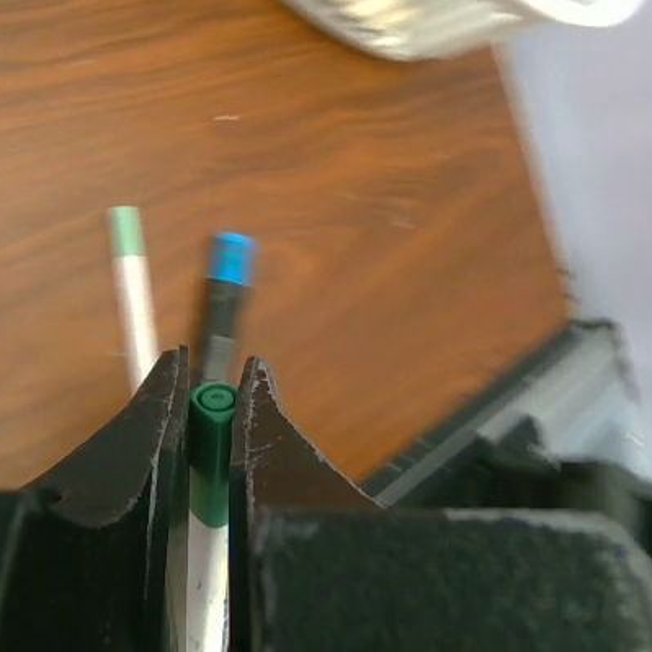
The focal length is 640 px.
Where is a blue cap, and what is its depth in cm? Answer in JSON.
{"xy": [232, 250], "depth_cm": 41.4}
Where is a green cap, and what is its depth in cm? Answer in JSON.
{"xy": [211, 414], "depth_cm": 11.5}
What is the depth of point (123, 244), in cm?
38.1
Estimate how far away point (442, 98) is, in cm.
58.4
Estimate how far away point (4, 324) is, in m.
0.34
